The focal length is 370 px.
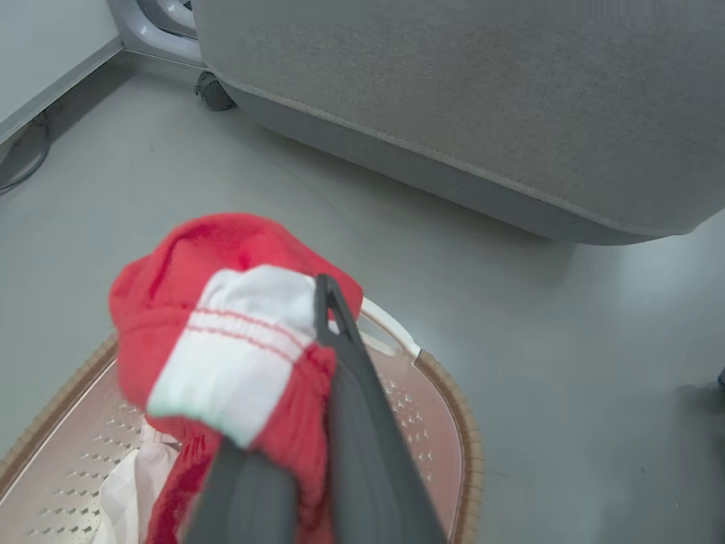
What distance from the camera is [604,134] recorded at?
0.302m

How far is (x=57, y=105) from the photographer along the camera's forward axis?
0.521 m

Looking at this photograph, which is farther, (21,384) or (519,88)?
(21,384)

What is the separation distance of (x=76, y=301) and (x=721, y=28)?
59.1 centimetres

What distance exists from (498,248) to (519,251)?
1.07 inches

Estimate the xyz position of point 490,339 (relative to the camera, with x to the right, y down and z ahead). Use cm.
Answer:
(13.8, 7.4, 42.3)

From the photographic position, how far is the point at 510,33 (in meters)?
0.272

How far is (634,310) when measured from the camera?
0.464m

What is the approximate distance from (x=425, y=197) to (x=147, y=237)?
0.364 m

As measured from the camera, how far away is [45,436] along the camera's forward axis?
0.196 metres

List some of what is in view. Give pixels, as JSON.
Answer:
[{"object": "white striped cuff", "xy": [231, 355]}]

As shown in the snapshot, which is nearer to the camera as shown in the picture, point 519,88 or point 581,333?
point 519,88

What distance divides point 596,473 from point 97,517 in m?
0.434

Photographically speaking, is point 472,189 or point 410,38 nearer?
point 410,38

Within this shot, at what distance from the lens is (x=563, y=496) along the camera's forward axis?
35.5cm

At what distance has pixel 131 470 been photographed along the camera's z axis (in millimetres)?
270

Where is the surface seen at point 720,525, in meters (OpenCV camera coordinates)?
(0.332, 0.235, 0.359)

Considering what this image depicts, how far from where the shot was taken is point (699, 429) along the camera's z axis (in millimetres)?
402
